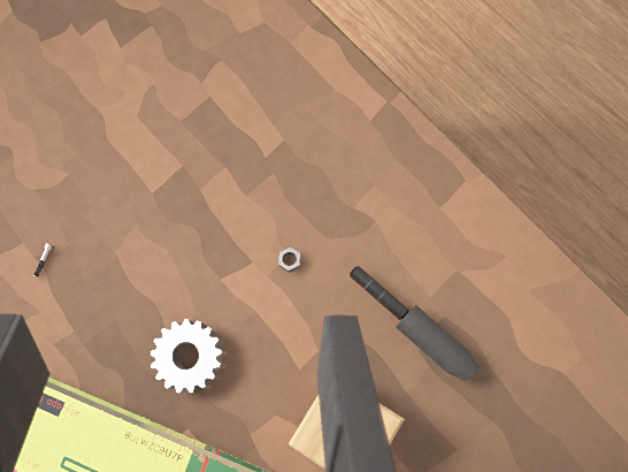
can u tell if the bolt is left or right of gripper -> left
can u tell if the plug is left or right of gripper -> right
can u tell if the nut is left or right of gripper -> right
